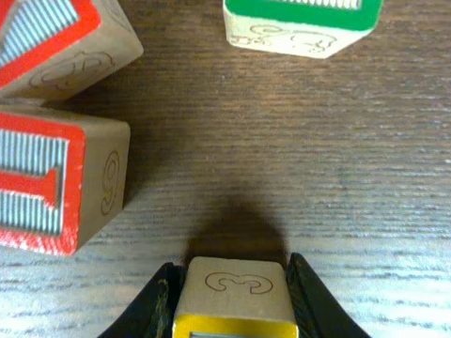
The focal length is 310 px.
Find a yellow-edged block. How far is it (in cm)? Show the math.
Position in the image: (236, 300)
Opposite edges: (180, 297), (289, 297)
Apparent span = 289 - 180 = 109 px
Actual span ≈ 2.9 cm
Depth = focal length * actual span / apparent span = 310 * 2.9 / 109 = 8.2 cm
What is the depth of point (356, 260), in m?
0.102
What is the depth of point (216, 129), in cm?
9.6
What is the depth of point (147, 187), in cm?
10.0
